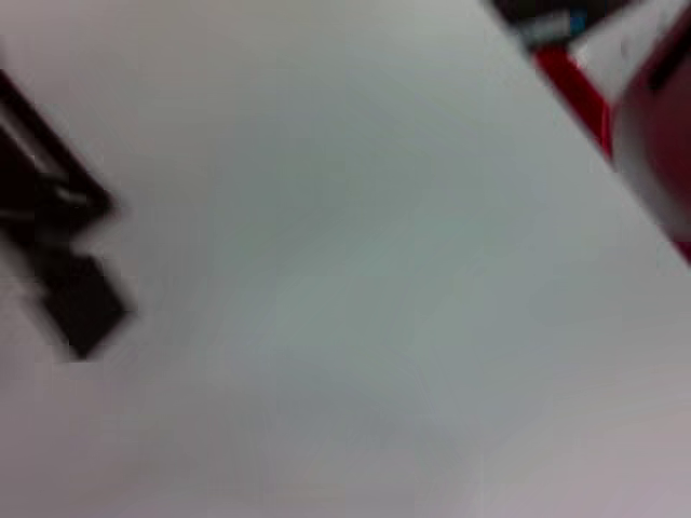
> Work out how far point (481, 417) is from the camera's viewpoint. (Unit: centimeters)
About 23.4 cm from the camera.
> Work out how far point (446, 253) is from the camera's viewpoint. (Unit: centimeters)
About 24.6 cm from the camera.
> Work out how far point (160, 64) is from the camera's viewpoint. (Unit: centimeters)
About 26.9 cm from the camera.
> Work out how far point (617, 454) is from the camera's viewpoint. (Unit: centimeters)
About 22.8 cm from the camera.
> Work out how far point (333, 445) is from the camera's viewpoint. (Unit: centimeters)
About 23.6 cm from the camera.
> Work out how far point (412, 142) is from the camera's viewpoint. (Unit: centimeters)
About 25.5 cm from the camera.
